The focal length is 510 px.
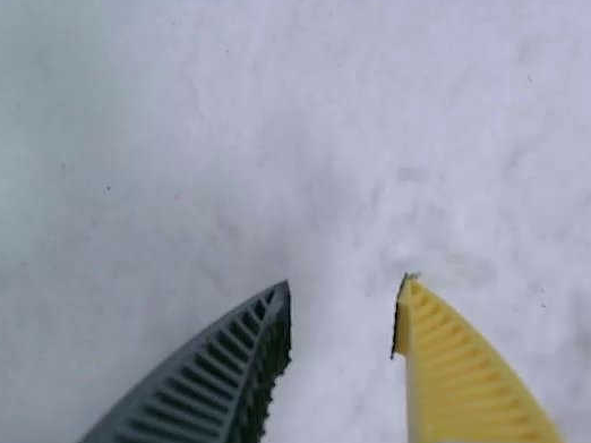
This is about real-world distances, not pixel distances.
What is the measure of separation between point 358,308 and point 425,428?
0.07 meters

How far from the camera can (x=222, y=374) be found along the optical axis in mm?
102

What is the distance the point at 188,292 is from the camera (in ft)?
0.55

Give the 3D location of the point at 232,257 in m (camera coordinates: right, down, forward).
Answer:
(-0.020, 0.012, 0.167)

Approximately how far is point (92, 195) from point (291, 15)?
0.09m

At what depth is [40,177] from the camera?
0.574 ft

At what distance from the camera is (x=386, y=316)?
163mm

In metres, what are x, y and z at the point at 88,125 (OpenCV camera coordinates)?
(-0.070, -0.033, 0.175)

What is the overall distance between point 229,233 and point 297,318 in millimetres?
35

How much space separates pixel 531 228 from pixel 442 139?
0.129 ft

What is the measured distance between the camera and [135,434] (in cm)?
8.6

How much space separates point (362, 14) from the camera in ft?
0.56

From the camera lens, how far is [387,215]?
164 millimetres

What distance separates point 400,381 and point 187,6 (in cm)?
14.3

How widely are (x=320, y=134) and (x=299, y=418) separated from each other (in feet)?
0.29

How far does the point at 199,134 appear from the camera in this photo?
17.1 cm

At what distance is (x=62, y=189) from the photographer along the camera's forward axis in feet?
0.57

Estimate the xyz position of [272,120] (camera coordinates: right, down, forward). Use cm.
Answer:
(-0.8, -3.3, 16.9)
